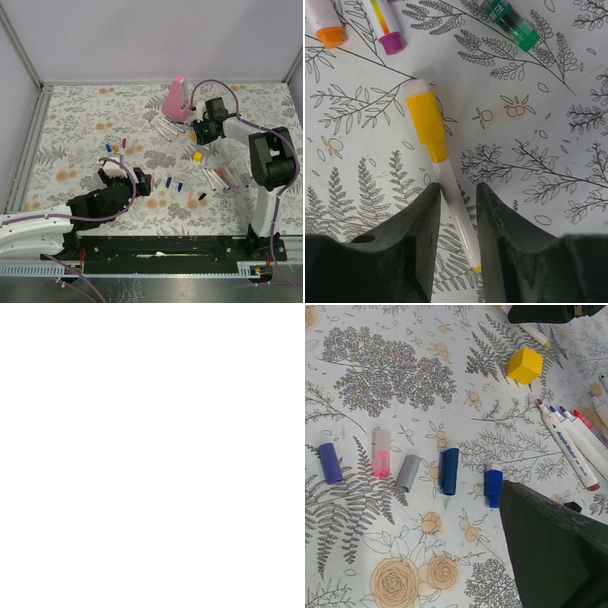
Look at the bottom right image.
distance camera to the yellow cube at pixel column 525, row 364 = 0.377 m
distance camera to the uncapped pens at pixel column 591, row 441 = 0.416 m
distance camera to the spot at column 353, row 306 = 0.323 m
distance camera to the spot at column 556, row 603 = 0.100 m
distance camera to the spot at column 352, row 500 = 0.271 m
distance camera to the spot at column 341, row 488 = 0.268 m
